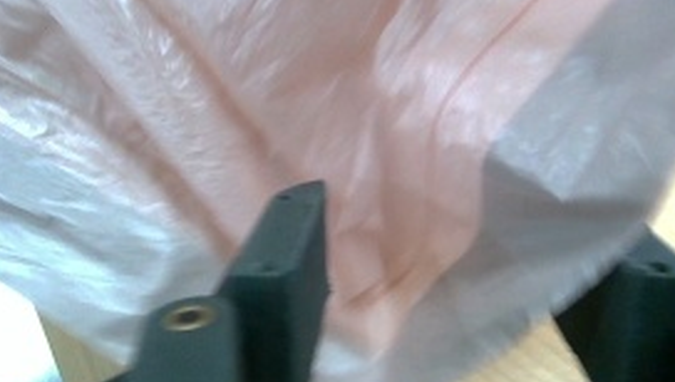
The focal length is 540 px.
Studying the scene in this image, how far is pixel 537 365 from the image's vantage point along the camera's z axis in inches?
10.89

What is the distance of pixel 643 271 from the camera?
69 millimetres

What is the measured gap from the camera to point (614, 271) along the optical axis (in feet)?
0.244

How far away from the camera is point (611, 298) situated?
2.94 inches

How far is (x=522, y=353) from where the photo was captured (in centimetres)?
28.4

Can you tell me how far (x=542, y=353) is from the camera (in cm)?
28.0

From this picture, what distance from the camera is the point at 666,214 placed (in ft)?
1.063

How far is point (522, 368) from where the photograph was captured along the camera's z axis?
0.910 ft

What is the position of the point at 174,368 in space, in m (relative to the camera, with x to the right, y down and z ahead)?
(-0.016, 0.018, 0.057)

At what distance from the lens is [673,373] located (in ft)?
0.232

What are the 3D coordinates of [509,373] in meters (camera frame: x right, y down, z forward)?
(0.092, 0.097, 0.278)
